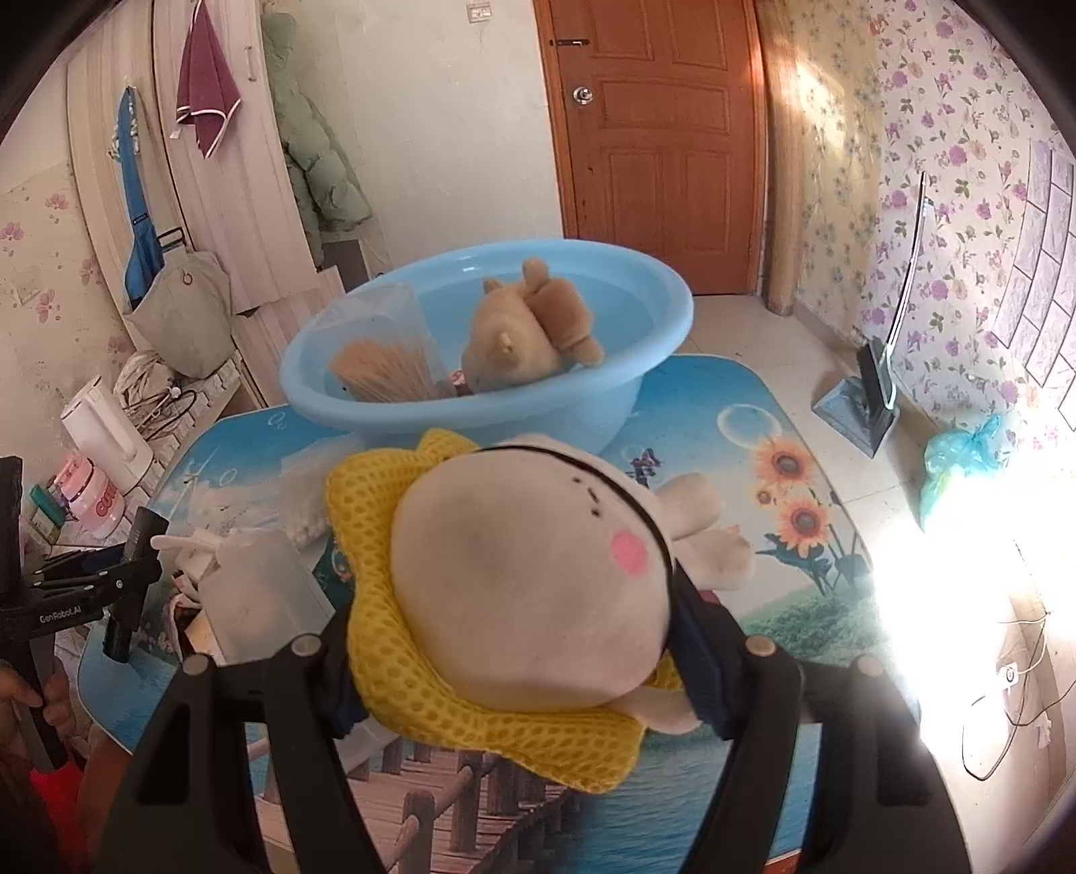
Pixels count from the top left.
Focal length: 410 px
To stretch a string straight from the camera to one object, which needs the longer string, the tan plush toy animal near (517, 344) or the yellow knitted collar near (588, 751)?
the tan plush toy animal

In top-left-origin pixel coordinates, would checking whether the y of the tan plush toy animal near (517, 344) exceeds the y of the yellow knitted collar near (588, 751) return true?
no

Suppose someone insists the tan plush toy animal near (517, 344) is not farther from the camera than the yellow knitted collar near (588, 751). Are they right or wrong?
wrong

